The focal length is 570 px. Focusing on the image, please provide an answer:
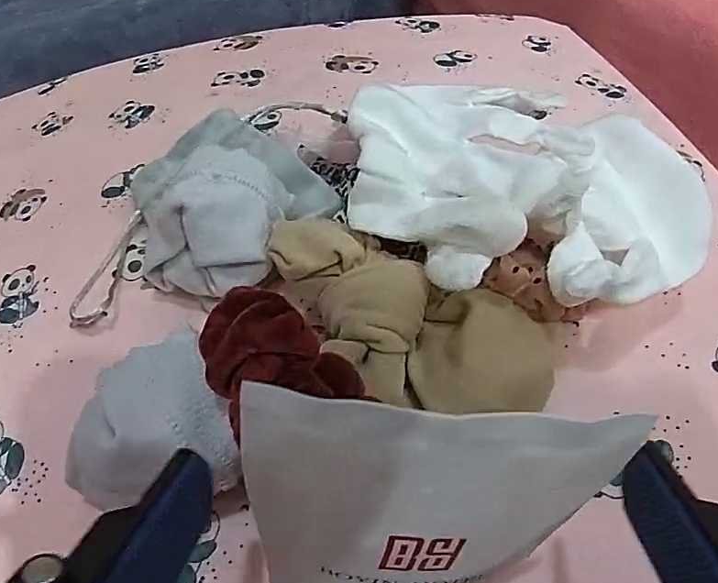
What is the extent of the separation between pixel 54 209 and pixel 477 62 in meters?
0.283

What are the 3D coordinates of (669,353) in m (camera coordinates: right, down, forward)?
(0.125, 0.025, 0.203)

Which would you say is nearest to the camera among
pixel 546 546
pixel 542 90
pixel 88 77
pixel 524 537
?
pixel 524 537

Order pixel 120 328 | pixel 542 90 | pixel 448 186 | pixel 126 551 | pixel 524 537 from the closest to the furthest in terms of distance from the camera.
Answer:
pixel 126 551
pixel 524 537
pixel 448 186
pixel 120 328
pixel 542 90

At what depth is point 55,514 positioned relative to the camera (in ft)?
0.564

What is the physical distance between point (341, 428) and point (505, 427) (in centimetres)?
2.5

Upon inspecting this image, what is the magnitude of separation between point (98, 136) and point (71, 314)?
14.8 cm

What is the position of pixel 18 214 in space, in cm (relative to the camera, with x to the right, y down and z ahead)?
(-19.6, -4.4, 28.0)

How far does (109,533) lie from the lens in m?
0.082

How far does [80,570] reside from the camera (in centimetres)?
7.2

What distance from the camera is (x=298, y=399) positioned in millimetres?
79

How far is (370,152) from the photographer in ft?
0.678

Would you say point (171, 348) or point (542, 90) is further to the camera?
point (542, 90)

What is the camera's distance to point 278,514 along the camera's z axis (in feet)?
0.324

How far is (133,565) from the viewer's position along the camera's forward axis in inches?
3.11

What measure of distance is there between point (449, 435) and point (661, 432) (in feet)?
0.466

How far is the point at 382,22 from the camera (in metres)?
0.410

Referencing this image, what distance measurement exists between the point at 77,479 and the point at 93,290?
102mm

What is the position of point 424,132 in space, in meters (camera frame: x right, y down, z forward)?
(0.026, -0.064, 0.220)

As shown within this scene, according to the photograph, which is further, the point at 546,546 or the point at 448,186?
the point at 448,186

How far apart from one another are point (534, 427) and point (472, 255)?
0.334 ft

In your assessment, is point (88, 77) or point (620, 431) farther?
point (88, 77)

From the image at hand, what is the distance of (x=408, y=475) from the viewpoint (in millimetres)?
87
